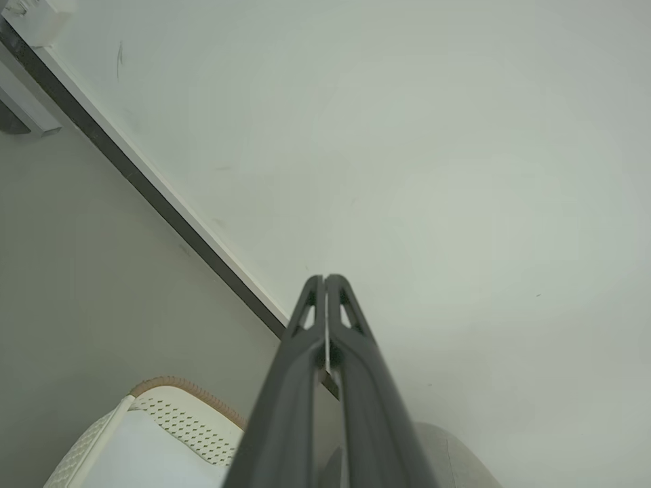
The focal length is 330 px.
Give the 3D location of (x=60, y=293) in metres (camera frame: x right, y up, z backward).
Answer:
(-0.404, -0.074, -0.484)

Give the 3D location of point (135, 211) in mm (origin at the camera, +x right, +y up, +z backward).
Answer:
(-394, 67, -682)

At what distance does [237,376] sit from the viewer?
696 mm

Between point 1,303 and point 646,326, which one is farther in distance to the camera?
point 646,326

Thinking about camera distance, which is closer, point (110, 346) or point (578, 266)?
point (110, 346)

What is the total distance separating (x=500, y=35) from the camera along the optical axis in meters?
0.53

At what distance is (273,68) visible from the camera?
0.58m

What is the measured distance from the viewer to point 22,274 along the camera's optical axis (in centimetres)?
45.3

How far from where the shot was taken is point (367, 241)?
2.351 feet

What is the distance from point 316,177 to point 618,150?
541mm

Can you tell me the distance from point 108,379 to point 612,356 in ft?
3.52

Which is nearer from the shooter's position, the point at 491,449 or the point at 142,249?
the point at 142,249

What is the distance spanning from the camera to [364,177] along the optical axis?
25.78 inches

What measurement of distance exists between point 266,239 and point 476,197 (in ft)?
1.45

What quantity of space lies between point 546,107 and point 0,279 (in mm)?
876

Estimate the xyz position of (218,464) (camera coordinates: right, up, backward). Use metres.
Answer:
(-0.168, -0.347, -0.496)

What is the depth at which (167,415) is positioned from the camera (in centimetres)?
44.9

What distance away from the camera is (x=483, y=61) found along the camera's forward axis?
1.792 feet

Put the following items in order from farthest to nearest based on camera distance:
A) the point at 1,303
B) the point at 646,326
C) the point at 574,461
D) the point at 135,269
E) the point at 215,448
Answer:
the point at 574,461, the point at 646,326, the point at 135,269, the point at 215,448, the point at 1,303

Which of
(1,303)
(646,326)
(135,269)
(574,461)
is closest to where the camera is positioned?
(1,303)

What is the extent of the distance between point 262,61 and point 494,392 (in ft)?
3.16

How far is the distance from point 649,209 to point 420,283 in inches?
17.68

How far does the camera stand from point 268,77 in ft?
1.94
